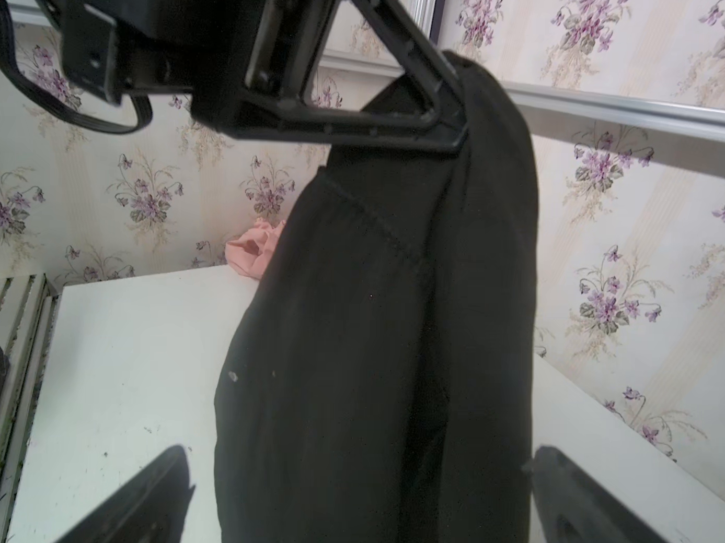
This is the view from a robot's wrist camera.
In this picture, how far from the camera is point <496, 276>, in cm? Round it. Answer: Depth: 12 cm.
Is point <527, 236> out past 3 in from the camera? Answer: yes
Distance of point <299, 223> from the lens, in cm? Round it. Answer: Looks like 14 cm.
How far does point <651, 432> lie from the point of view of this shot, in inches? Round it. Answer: The camera is 21 in from point <651, 432>.
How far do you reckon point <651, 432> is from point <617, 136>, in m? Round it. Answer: 0.42 m or so.
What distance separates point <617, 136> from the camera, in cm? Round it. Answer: Approximately 55 cm.
